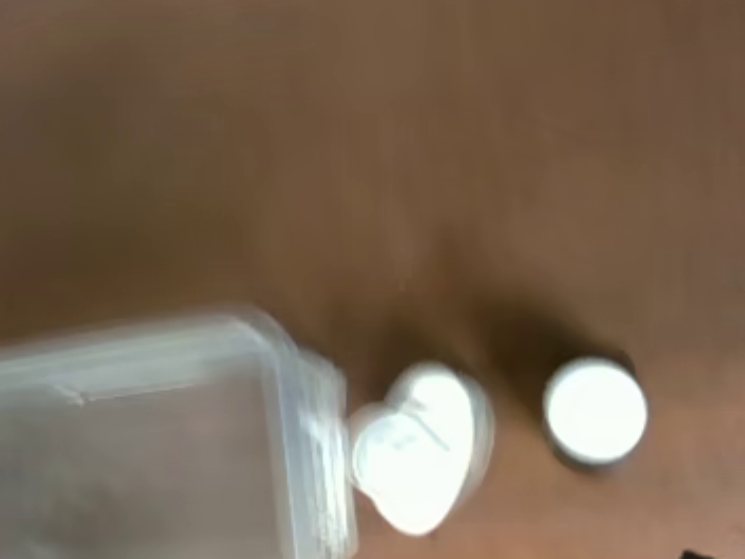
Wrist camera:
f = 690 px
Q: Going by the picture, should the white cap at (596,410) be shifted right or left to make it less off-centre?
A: left
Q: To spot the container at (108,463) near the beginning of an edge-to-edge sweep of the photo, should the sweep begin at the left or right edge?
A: left
